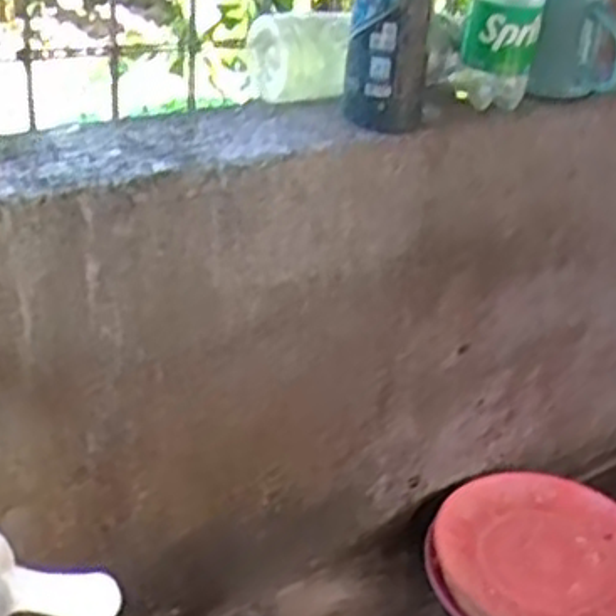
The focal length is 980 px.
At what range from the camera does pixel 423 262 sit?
727mm

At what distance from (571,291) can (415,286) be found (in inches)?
7.40

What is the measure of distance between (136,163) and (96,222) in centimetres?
4.5

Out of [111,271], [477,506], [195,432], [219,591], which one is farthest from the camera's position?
[477,506]

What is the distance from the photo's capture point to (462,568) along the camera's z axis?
2.614 ft

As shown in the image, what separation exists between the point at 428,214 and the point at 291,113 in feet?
0.402

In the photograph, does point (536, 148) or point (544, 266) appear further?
point (544, 266)

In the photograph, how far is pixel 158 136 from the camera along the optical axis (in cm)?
61.9

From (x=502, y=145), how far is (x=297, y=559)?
36.9 cm

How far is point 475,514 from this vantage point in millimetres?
868

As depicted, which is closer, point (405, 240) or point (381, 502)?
point (405, 240)

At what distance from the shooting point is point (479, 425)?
0.854 metres

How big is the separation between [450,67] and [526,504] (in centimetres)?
39.7

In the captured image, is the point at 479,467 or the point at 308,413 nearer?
the point at 308,413

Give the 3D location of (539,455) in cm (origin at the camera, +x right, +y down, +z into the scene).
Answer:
(22.2, 14.2, 92.9)

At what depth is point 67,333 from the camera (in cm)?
58.5

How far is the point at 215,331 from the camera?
0.650 m

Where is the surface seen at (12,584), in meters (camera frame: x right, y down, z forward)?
(-0.096, 0.090, 0.323)

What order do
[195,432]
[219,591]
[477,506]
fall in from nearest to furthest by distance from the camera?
[195,432] < [219,591] < [477,506]

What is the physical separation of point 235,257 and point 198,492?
18.4cm

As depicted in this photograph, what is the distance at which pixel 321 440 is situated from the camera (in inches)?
29.63

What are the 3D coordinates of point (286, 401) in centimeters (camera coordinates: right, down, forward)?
(-1.6, 6.8, 71.4)

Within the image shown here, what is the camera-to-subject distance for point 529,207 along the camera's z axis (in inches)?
29.72
